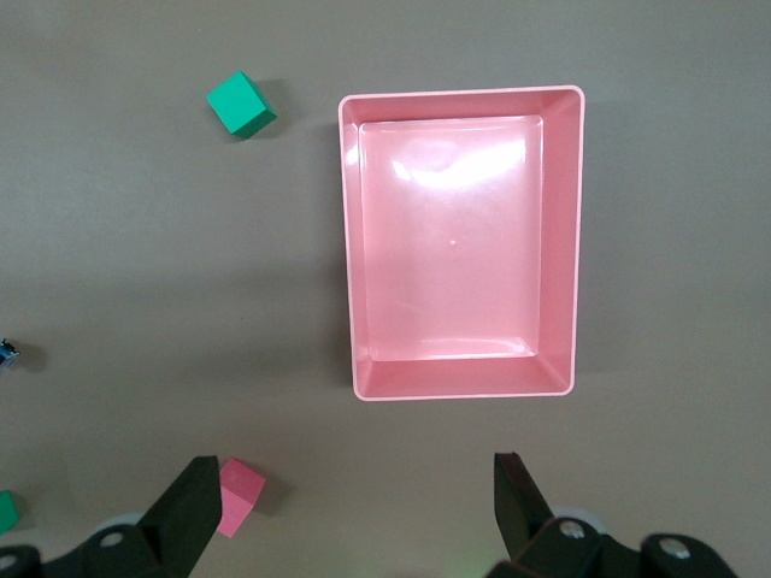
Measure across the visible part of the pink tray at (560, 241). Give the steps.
Real size ≈ 32.4 cm
Edges: (460, 91), (470, 398)
Size in the image = √((470 - 460)² + (398 - 91)²) = 307 px
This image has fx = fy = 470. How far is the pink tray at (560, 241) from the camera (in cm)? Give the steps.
Depth = focal length · real size / size in the image = 470 · 32.4 / 307 = 49.6 cm
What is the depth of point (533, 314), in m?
0.589
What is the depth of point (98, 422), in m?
0.641
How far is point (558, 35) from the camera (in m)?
0.524
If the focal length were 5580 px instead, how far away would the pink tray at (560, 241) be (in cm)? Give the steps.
Depth = focal length · real size / size in the image = 5580 · 32.4 / 307 = 588.9 cm
